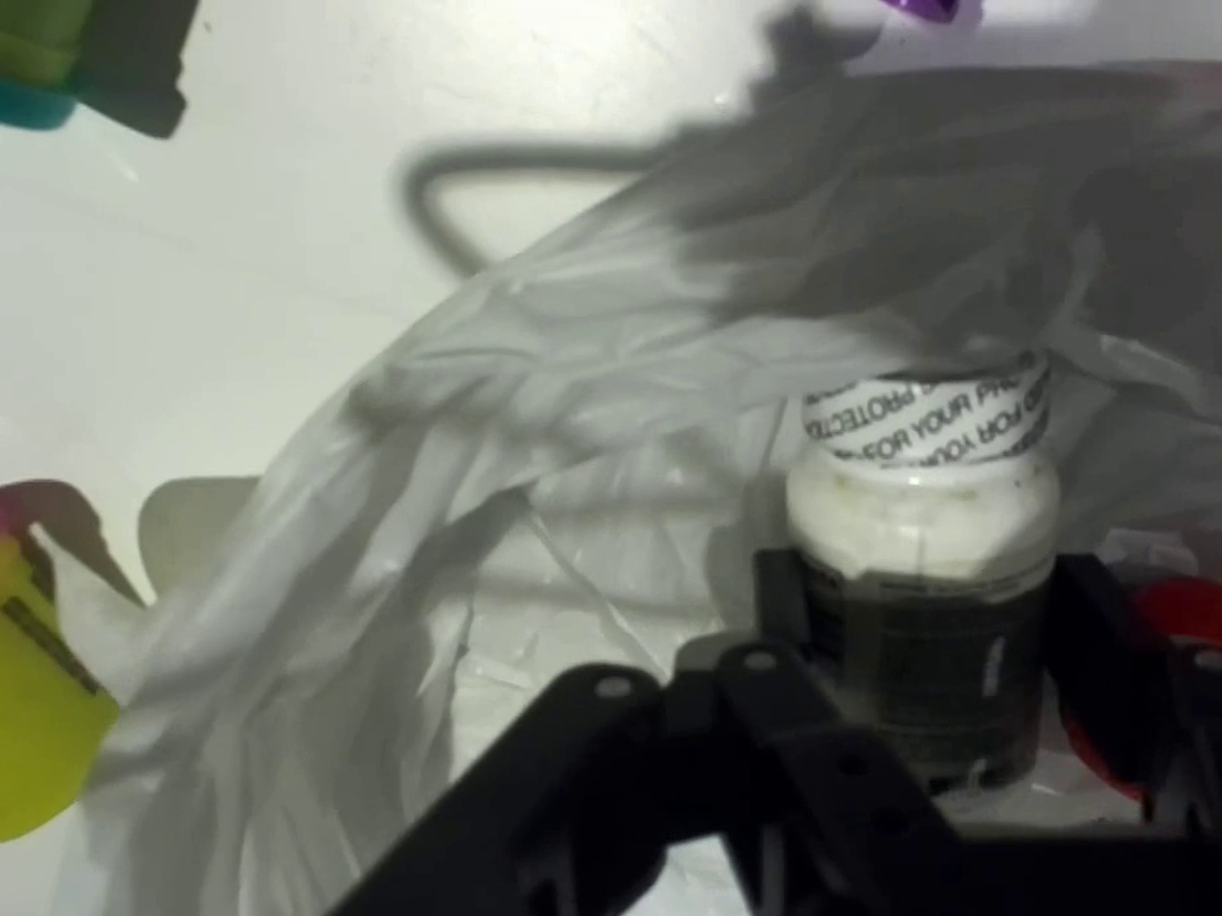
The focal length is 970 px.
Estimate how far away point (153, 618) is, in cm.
20.9
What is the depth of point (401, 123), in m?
0.172
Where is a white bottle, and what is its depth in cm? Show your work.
Position in the image: (923, 485)
Edge pixels: (913, 380), (948, 786)
Apparent size = √((948 - 913)² + (786 - 380)²) = 408 px
True size ≈ 6.7 cm
Depth = focal length × true size / apparent size = 970 × 6.7 / 408 = 15.9 cm
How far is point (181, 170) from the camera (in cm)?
17.6
